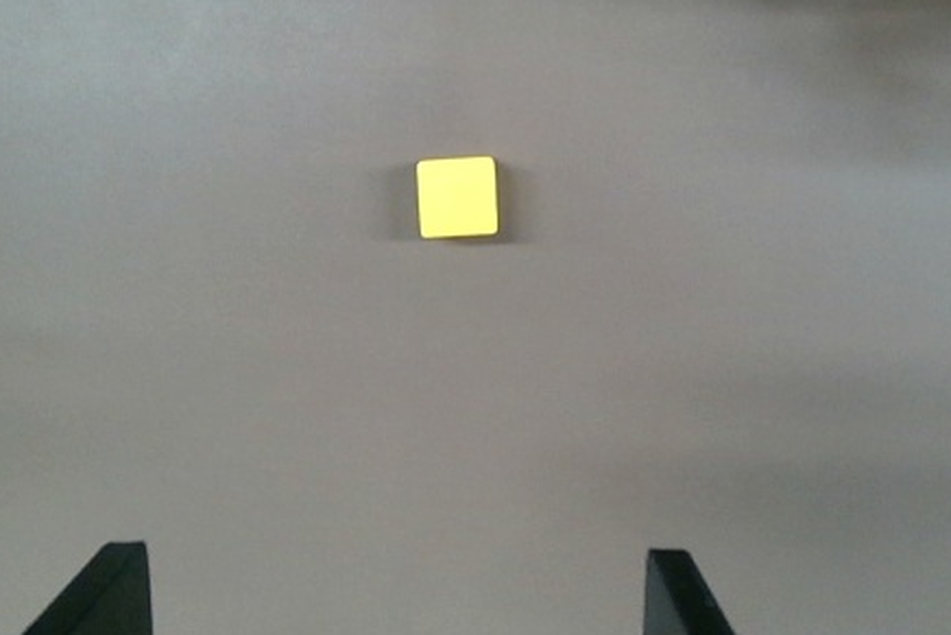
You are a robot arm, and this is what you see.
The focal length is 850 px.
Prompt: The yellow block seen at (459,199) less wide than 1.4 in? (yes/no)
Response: No.

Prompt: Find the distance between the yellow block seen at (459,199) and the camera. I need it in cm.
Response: Approximately 55.2 cm.

